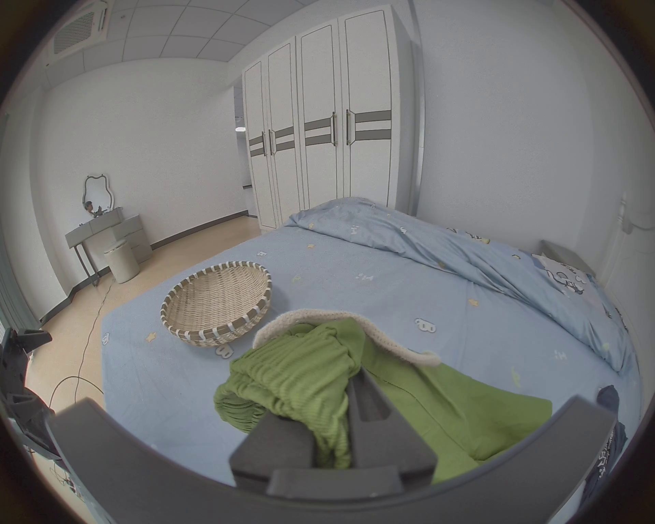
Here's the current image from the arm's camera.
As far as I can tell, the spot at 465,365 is 10 inches from the camera.
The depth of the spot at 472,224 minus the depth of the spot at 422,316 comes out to 31 inches.
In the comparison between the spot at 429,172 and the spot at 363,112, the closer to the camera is the spot at 363,112.
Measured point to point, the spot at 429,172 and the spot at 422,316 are 54 inches apart.
